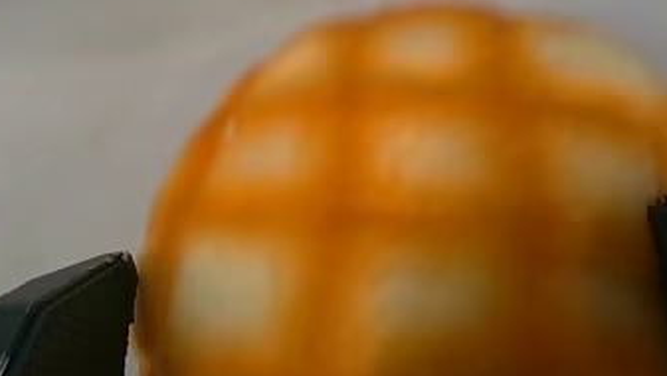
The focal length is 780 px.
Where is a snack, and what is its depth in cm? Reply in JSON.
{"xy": [424, 351], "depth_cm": 7.7}
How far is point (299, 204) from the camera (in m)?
0.09
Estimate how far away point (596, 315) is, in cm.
8.1
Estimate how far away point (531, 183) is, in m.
0.08
